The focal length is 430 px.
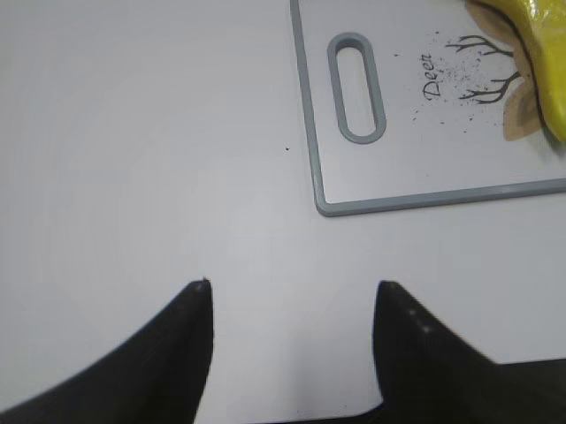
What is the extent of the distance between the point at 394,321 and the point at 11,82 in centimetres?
44.1

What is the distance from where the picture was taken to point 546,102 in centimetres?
34.4

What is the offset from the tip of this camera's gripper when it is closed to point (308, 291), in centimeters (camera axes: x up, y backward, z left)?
(-3.7, -20.9, -1.5)

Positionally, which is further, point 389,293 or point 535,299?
point 535,299

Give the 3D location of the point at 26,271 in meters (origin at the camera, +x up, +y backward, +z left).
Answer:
(-0.057, -0.347, 0.205)

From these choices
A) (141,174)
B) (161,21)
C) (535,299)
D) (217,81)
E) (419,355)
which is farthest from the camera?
(161,21)

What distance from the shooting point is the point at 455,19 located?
0.40 m

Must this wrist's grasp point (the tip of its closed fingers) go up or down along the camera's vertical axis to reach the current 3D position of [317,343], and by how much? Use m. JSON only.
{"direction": "down", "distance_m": 0.072}

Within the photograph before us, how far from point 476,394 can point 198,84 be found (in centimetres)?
37.2

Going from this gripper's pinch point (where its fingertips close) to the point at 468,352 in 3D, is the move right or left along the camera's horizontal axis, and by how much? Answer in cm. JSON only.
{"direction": "right", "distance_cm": 3.3}

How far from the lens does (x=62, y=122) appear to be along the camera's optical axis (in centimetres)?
39.2

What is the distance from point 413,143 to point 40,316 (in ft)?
1.06

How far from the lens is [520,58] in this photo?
38.0 centimetres

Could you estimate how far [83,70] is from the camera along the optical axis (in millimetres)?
409

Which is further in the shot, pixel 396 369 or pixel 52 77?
pixel 52 77

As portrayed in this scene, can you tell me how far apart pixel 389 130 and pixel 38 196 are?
300 mm

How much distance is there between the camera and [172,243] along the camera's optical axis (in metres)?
0.35

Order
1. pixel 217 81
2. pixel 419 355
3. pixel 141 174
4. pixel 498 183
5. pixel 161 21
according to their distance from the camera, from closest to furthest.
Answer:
pixel 419 355 → pixel 498 183 → pixel 141 174 → pixel 217 81 → pixel 161 21

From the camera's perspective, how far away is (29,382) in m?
0.32

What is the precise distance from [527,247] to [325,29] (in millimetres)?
253

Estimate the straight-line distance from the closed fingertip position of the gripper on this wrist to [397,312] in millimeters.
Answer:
33

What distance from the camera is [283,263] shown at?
337mm

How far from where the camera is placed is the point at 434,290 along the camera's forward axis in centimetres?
32.5

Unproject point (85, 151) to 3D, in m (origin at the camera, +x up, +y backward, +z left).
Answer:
(0.042, -0.380, 0.174)

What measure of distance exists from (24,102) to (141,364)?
0.41 m

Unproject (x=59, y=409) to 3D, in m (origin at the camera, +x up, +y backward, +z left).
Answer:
(-0.030, -0.063, 0.033)

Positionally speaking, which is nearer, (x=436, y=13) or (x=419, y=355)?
(x=419, y=355)
